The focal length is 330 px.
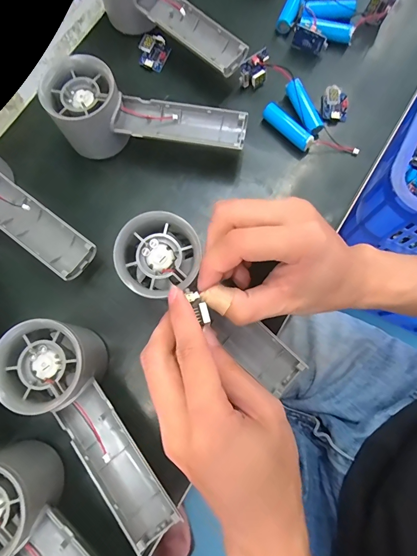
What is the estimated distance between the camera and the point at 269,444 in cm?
16.7

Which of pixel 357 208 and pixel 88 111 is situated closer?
pixel 88 111

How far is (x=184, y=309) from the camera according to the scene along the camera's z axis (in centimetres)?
19.2

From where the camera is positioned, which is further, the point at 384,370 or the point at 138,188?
the point at 384,370

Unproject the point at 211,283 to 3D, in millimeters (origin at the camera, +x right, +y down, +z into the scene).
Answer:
(2, 3, 196)

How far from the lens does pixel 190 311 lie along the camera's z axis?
0.193m

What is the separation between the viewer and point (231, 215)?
0.188m

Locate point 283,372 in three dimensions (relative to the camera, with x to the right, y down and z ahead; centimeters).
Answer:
(5.6, 7.0, 24.0)

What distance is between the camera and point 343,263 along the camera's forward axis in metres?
0.205

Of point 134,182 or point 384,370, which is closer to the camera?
point 134,182

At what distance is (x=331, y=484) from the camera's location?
351mm

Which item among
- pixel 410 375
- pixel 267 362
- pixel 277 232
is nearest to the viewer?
pixel 277 232

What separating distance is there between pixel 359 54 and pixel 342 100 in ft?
0.221

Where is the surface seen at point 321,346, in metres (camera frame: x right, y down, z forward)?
(0.132, 0.080, 0.380)

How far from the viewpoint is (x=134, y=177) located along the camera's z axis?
0.965ft

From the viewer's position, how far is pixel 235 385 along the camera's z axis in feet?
0.624

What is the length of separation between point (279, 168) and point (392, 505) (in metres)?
0.316

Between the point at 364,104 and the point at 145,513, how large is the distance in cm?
40.4

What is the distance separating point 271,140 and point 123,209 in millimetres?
150

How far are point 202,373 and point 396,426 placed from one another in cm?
27.2

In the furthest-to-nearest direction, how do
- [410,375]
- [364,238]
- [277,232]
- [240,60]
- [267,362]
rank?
[364,238] > [410,375] > [240,60] > [267,362] > [277,232]

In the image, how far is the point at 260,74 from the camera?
295 millimetres

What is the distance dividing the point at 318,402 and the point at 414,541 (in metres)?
0.132
